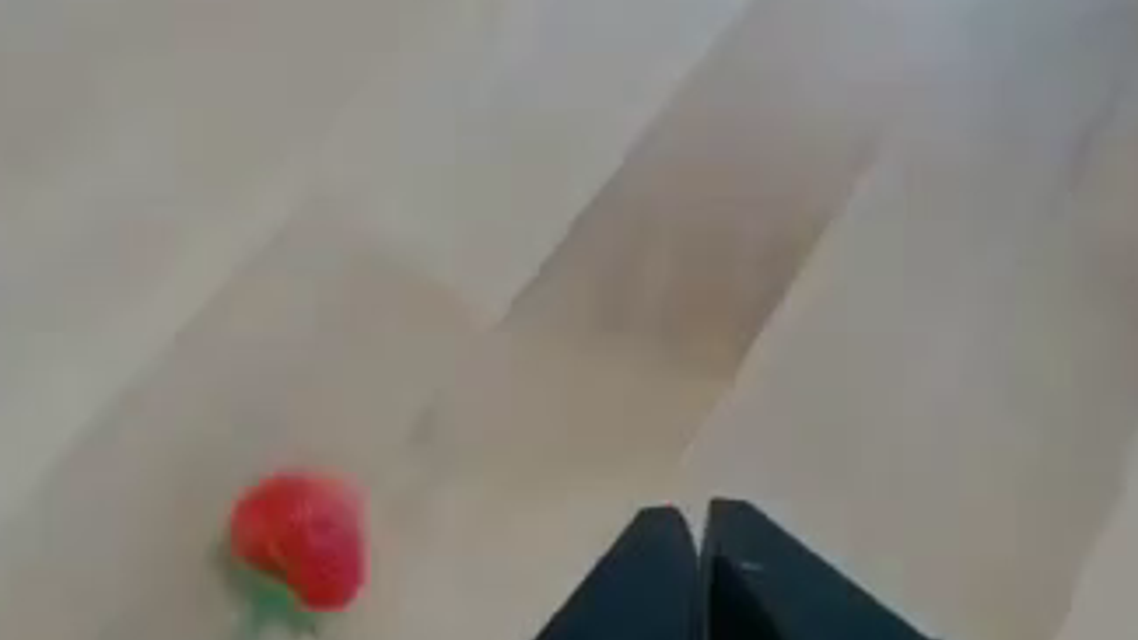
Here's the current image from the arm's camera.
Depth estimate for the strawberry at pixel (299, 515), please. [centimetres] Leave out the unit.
21.1
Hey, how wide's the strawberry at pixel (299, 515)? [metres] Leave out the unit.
0.024
